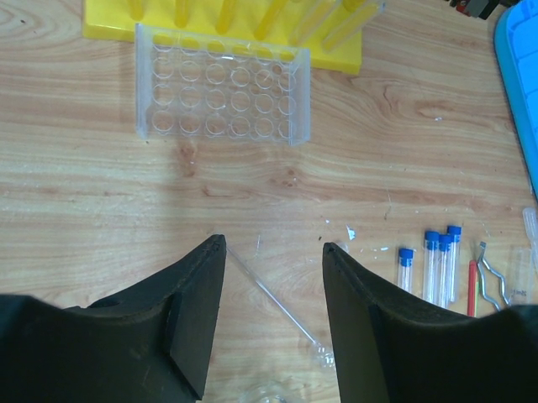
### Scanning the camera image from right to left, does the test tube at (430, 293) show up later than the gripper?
No.

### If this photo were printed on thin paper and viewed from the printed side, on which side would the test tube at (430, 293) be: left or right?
Right.

